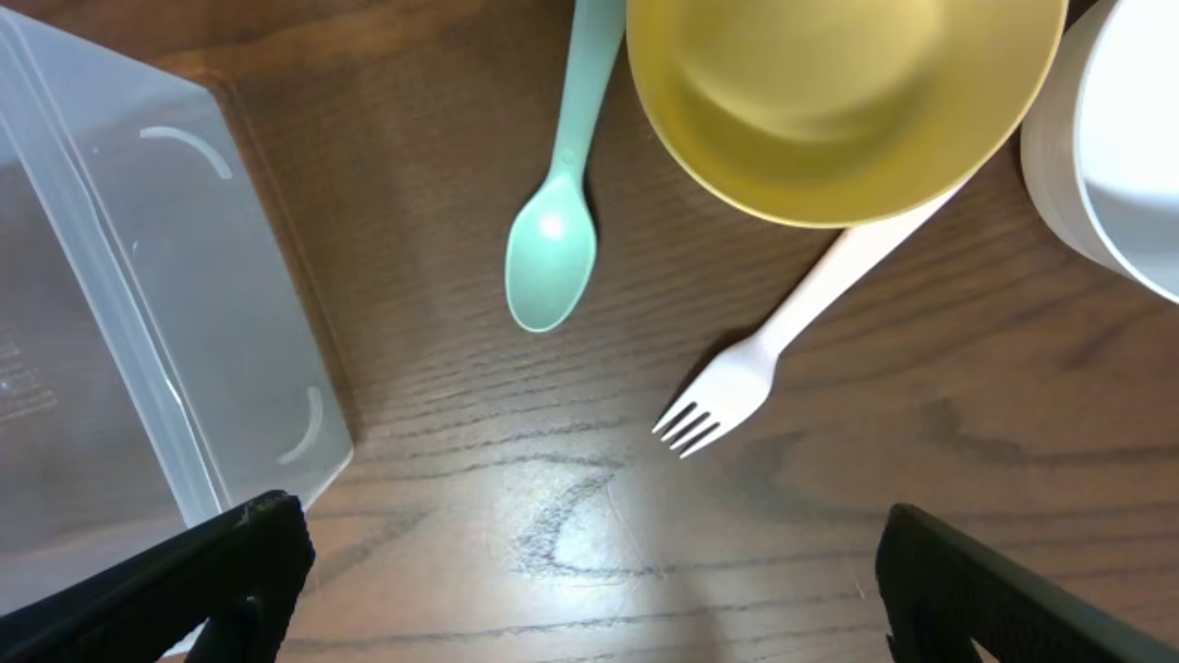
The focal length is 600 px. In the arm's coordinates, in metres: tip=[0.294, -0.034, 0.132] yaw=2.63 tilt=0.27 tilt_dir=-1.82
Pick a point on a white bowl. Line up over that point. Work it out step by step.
White bowl: pixel (1102, 116)
Spot straight below the gripper: (612, 356)
Error right in the image ~ 0.168 m
Error up in the image ~ 0.090 m
Image right, in the arm's axes = (cos(yaw), sin(yaw)) = (cos(2.63), sin(2.63)) = (-0.872, 0.490)
Image up, in the arm's axes = (-sin(yaw), cos(yaw)) = (-0.490, -0.872)
Move = error right * image right + error up * image up = 0.168 * (-0.872, 0.490) + 0.090 * (-0.490, -0.872) = (-0.191, 0.004) m
Target = tip + move = (0.294, -0.034) + (-0.191, 0.004) = (0.103, -0.030) m
Distance to move = sqrt((-0.191)**2 + 0.004**2) = 0.191 m
Already lined up (within 0.02 m)? 0.191 >= 0.02, so no
